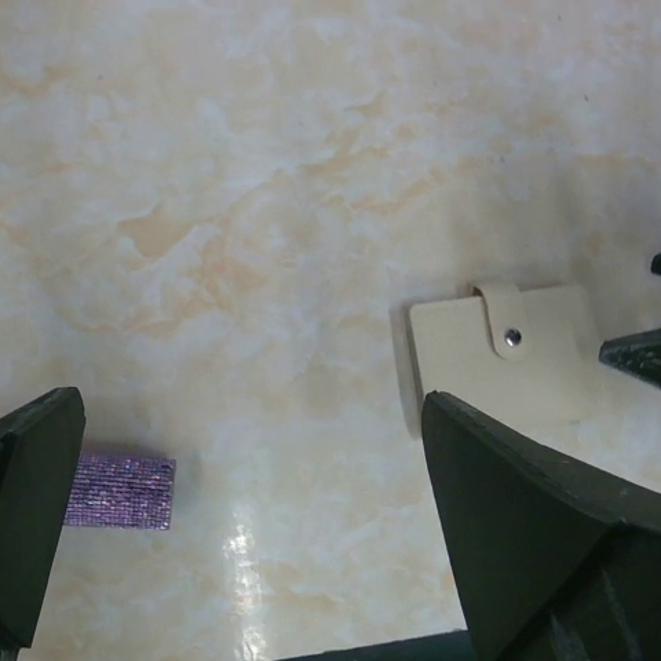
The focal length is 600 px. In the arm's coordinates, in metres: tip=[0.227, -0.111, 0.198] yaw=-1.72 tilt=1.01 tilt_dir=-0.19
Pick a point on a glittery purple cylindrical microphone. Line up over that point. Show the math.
Glittery purple cylindrical microphone: at (123, 485)
Where the gripper would land: (226, 410)
Offset right in the picture ≈ -0.051 m
Offset up in the picture ≈ -0.037 m
Picture right, in the arm's axes = (cos(yaw), sin(yaw)) = (cos(-1.72), sin(-1.72)) = (-0.149, -0.989)
Picture up, in the arm's axes = (-sin(yaw), cos(yaw)) = (0.989, -0.149)
Move = offset right * picture right + offset up * picture up = -0.051 * (-0.149, -0.989) + (-0.037) * (0.989, -0.149) = (-0.029, 0.056) m
New position = tip + move = (0.227, -0.111) + (-0.029, 0.056) = (0.198, -0.055) m
Distance to move = sqrt((-0.029)^2 + 0.056^2) = 0.063 m
Already lined up (within 0.02 m)? 0.063 >= 0.02, so no
